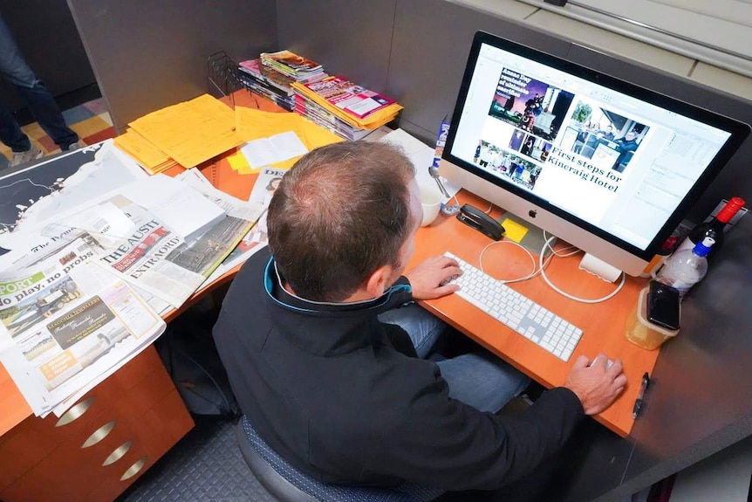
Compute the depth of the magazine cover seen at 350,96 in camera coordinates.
182 centimeters

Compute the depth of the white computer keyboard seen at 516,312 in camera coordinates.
132 centimeters

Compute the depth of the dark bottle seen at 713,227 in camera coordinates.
123 centimeters

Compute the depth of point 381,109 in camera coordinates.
177 centimeters

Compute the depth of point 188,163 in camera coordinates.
160 centimeters

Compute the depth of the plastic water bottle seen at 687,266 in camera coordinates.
127 centimeters

